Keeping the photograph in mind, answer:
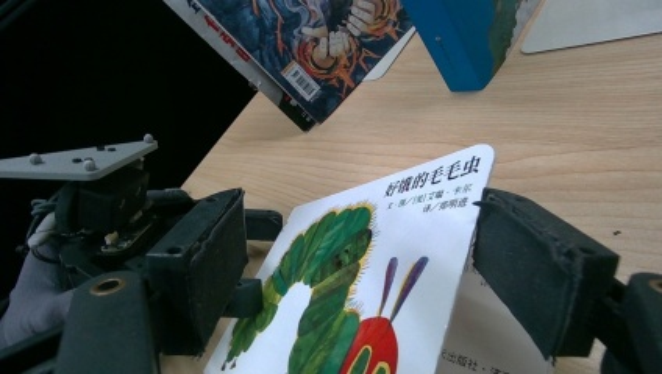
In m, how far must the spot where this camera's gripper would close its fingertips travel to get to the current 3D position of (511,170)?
0.118

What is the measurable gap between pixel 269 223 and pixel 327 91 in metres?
0.162

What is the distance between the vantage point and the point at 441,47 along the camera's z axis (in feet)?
0.752

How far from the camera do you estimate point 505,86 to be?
0.748ft

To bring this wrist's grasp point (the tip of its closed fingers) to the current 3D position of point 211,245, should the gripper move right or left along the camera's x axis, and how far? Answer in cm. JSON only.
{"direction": "left", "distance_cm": 3.5}

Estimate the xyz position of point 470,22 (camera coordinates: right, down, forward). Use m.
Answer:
(0.090, -0.105, 0.216)

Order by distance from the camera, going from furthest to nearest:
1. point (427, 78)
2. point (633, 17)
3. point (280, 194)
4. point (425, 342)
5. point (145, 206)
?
point (280, 194), point (427, 78), point (145, 206), point (633, 17), point (425, 342)

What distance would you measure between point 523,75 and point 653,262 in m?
0.141

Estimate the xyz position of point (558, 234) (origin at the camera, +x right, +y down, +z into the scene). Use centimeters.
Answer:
(4.5, 1.0, 6.7)

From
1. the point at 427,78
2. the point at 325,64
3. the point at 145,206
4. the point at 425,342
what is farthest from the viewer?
the point at 325,64

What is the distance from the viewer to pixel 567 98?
0.192 meters

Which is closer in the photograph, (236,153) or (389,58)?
(389,58)

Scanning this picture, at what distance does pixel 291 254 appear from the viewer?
0.672ft

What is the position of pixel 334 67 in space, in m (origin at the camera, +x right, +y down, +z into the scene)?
(0.005, -0.124, 0.354)

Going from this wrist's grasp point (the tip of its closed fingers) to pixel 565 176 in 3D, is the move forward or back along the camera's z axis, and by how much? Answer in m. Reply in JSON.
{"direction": "forward", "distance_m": 0.053}

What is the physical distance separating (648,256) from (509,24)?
181mm

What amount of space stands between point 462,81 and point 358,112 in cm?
10.9

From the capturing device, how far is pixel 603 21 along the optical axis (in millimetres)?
207

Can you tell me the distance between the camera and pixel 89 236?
0.226 metres

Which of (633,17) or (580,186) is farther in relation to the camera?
(633,17)

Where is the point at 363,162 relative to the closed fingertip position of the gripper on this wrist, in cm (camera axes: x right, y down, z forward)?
(1.8, -2.6, 16.2)

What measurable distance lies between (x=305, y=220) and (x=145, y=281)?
0.505ft

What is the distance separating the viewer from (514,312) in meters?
0.077

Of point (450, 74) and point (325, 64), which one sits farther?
point (325, 64)

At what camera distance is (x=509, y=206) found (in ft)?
0.262

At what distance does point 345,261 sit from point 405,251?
0.045 metres

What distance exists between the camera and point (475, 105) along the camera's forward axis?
0.770 ft
